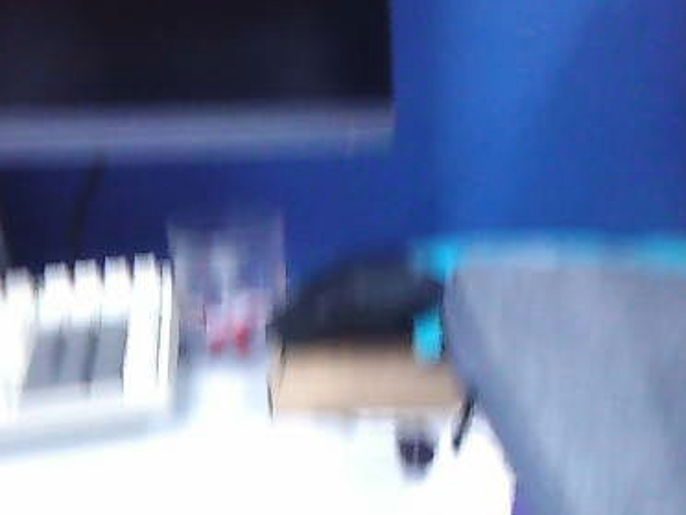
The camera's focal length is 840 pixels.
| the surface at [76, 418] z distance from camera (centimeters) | 49 |
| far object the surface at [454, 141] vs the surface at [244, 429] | surface at [454, 141] |
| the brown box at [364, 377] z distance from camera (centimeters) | 51 |
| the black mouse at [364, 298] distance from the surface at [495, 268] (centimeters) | 10 |
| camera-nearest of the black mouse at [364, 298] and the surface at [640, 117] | black mouse at [364, 298] |
